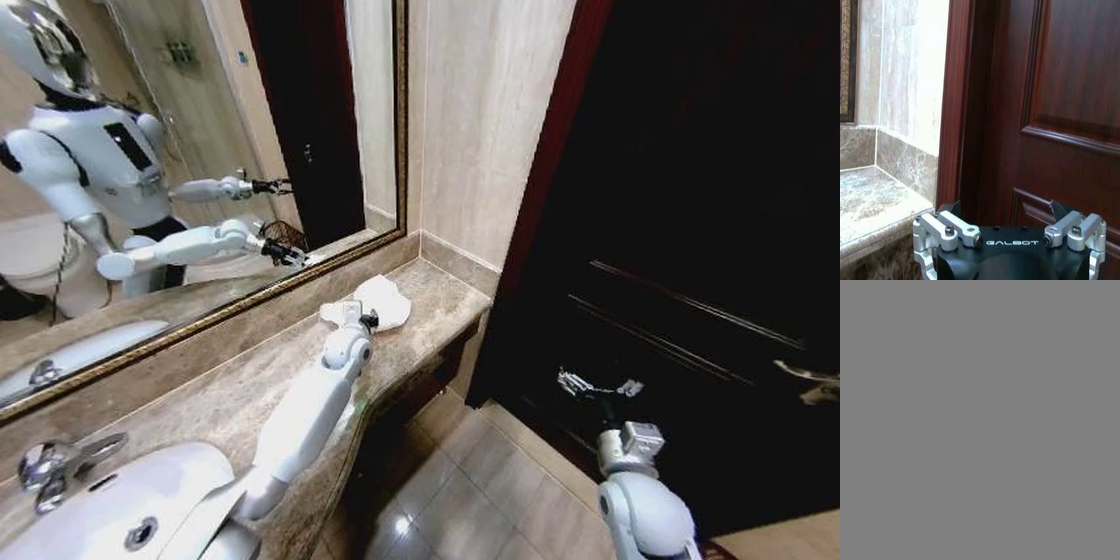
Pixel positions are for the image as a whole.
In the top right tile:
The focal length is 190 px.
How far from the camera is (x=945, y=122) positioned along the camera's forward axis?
1.741 feet

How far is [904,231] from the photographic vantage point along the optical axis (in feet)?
1.667

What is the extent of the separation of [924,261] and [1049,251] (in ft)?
0.305

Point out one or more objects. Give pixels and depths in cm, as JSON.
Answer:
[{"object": "dark wooden door", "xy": [1099, 88], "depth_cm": 39.7}]

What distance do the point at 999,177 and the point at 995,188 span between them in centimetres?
3.0

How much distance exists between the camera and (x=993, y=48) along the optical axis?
0.558m

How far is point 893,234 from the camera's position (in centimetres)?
48.2

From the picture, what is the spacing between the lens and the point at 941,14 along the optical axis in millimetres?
570

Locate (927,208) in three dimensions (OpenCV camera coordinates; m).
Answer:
(-0.150, 0.147, 0.559)

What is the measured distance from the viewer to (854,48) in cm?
68.3

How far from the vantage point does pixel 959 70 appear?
503mm

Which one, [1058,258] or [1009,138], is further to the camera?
[1009,138]

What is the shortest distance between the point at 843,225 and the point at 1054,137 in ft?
1.688

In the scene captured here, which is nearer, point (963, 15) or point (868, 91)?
point (963, 15)

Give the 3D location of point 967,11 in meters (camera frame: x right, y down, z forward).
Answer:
(-0.030, -0.241, 0.480)

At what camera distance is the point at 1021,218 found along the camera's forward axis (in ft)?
1.694

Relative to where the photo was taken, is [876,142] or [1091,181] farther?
[876,142]

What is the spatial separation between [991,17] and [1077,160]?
37.1 centimetres
